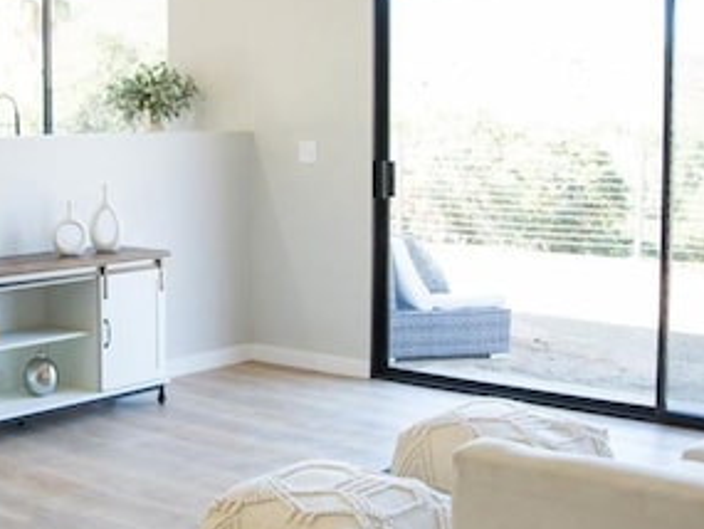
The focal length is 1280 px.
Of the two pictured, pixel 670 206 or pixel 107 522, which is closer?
pixel 107 522

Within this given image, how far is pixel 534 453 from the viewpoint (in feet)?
8.22

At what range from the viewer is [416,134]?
6357mm

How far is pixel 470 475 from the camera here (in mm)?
2526

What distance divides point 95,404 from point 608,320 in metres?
2.37

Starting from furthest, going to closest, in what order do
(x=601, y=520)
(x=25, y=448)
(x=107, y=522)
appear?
(x=25, y=448)
(x=107, y=522)
(x=601, y=520)

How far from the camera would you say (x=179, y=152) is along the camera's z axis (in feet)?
21.3

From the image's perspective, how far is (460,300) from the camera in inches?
249

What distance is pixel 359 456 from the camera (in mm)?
5099

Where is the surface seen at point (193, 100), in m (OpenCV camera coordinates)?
(-0.88, -0.91, 7.04)

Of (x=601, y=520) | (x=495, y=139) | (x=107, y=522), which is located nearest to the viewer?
(x=601, y=520)

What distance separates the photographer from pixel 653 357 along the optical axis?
5.77m

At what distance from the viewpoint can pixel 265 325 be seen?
695 cm

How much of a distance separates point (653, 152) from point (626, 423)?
119 centimetres

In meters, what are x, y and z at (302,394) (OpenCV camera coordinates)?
(-0.24, 0.62, 6.17)

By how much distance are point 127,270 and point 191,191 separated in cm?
95

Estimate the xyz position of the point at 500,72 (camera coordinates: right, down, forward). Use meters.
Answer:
(0.69, -0.90, 6.08)

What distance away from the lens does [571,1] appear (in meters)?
5.82

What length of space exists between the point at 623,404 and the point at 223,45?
2811mm

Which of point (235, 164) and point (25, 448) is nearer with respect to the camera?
point (25, 448)

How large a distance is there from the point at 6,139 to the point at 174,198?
1083mm

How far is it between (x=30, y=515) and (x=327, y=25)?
10.4ft

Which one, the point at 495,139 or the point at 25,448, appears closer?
the point at 25,448
